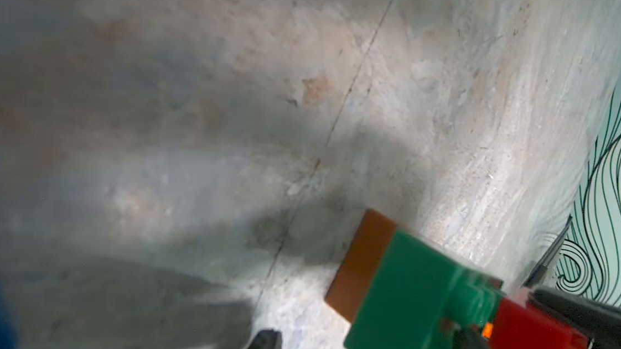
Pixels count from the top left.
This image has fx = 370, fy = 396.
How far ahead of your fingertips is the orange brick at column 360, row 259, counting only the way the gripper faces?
Looks like 1.0 in.
